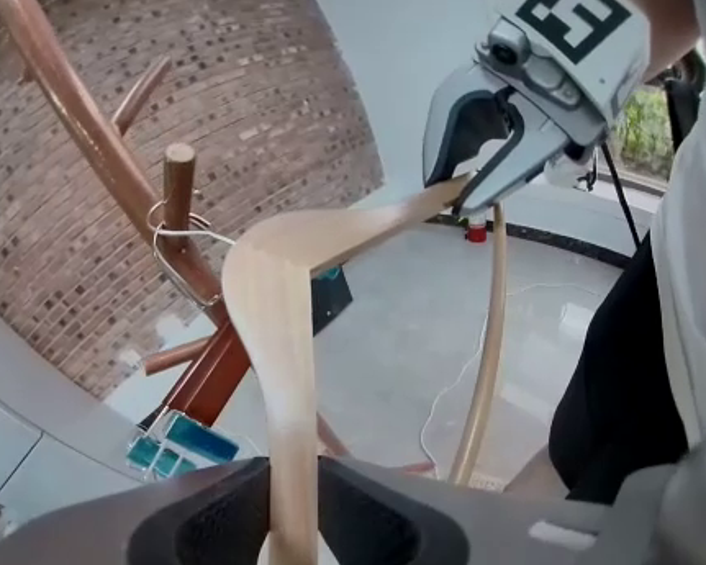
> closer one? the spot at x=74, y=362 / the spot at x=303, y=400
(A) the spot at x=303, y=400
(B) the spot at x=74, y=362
A
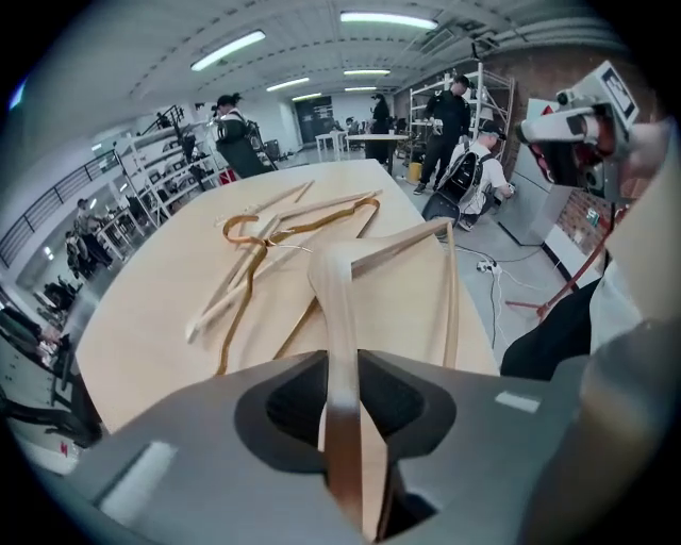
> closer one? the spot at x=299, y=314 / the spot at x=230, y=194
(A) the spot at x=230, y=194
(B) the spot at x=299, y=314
B
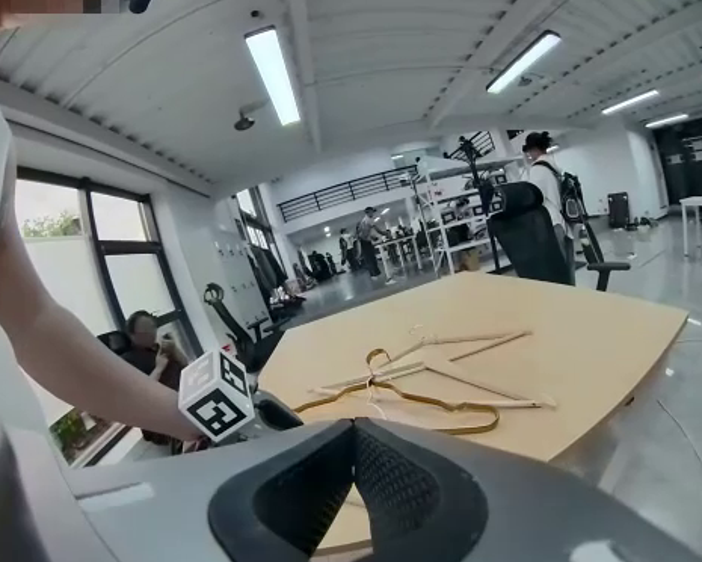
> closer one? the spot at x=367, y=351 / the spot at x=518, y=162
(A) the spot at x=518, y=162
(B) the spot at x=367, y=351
B
